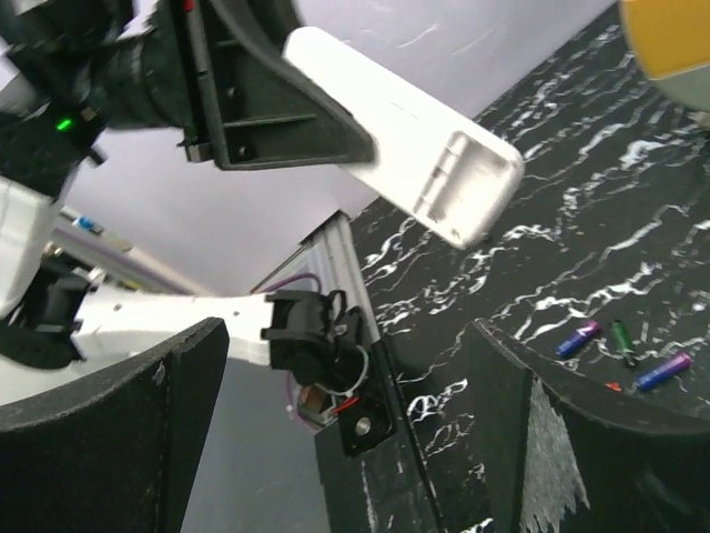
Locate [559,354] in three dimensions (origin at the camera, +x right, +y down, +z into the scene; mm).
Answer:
(189, 81, 436)

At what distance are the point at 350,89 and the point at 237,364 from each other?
64.3 cm

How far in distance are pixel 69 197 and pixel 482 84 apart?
636 mm

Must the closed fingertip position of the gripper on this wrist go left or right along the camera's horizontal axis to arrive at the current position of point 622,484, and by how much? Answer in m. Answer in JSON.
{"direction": "right", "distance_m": 0.037}

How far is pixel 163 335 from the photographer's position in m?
0.477

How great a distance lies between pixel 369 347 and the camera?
607mm

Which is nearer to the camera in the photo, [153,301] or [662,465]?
[662,465]

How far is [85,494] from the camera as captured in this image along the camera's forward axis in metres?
0.074

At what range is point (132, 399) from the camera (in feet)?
0.293

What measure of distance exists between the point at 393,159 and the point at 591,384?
0.537 ft

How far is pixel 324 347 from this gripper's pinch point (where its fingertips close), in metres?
0.361

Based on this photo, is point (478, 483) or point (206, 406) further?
point (478, 483)

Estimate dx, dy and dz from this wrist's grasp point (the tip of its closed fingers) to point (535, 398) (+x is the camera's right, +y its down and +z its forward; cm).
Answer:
(3.7, 0.5, -6.3)

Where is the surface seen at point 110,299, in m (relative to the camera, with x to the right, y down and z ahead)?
(-0.248, 0.033, 0.493)

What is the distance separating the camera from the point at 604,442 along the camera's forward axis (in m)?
0.062

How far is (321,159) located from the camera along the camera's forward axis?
0.244 m

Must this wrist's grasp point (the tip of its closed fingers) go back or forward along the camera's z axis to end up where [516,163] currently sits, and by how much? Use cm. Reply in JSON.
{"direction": "forward", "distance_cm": 6.2}

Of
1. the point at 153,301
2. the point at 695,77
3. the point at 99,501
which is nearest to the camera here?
the point at 99,501

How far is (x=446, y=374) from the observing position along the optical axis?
1.680 ft

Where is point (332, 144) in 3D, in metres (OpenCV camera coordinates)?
(-0.011, -0.060, 0.240)

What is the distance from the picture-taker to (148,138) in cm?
68.4

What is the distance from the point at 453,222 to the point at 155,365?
0.539 ft

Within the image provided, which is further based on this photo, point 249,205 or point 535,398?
point 249,205

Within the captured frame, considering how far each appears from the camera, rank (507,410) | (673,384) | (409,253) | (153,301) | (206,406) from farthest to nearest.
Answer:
(409,253) → (153,301) → (673,384) → (206,406) → (507,410)

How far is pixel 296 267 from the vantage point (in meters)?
0.834

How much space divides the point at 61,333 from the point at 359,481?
0.336m

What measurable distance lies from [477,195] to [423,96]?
0.053 m
